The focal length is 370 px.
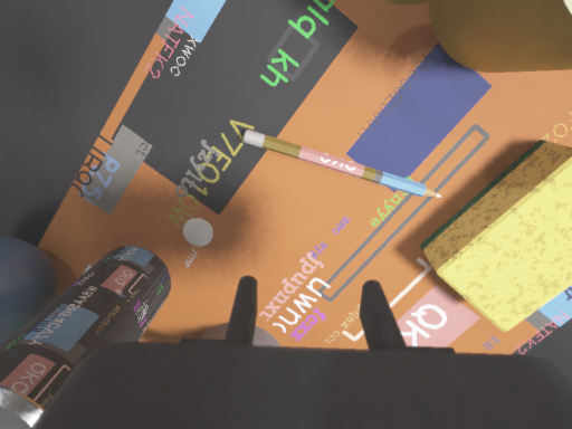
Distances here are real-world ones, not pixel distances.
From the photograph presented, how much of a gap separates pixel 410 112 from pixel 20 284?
25.7cm

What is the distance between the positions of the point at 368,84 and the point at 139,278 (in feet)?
0.603

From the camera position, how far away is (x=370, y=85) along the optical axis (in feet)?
0.712

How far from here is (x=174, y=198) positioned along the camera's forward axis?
24.9 cm

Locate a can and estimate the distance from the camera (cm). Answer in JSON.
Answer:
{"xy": [78, 330], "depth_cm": 17.9}

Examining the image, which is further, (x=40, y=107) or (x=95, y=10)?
(x=40, y=107)

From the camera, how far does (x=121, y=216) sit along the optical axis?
25.7 centimetres

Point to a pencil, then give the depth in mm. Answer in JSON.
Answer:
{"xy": [337, 164], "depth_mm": 226}

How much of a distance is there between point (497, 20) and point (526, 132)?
0.106 metres

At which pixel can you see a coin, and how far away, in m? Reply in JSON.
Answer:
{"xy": [198, 231], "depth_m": 0.255}

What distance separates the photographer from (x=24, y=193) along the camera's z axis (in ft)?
0.839

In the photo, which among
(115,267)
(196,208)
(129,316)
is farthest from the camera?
(196,208)

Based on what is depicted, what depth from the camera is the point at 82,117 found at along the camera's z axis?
0.771 feet

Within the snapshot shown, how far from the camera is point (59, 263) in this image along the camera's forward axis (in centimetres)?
27.3

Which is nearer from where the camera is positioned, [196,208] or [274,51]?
[274,51]

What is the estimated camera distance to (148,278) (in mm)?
239

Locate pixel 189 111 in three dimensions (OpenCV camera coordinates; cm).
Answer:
(-6.0, -6.4, 22.9)

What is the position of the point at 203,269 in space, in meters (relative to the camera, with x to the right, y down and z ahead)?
(-0.060, 0.040, 0.267)

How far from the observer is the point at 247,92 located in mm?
223

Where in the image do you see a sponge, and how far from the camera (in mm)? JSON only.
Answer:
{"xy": [512, 238], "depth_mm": 204}

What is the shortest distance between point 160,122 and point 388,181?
0.147 metres
